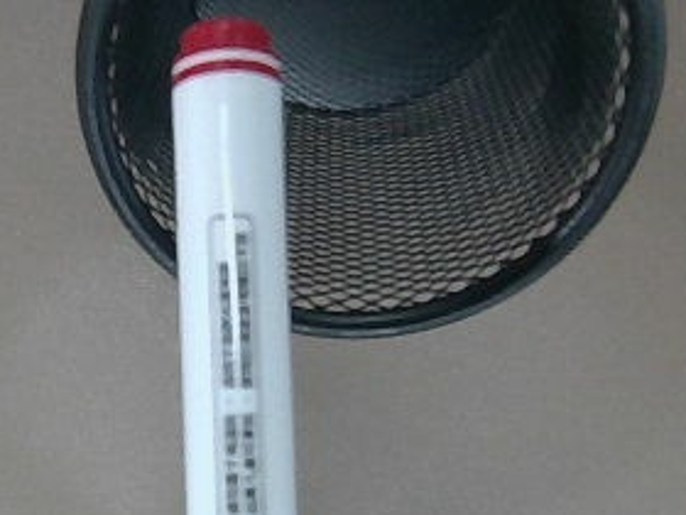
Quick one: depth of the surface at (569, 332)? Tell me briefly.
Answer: Approximately 13 inches.
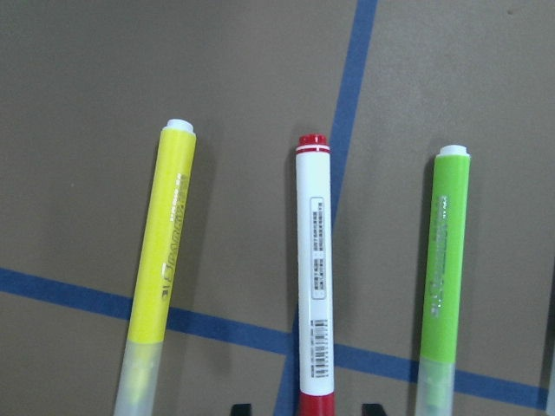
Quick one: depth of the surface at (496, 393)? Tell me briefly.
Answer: Approximately 7 inches.
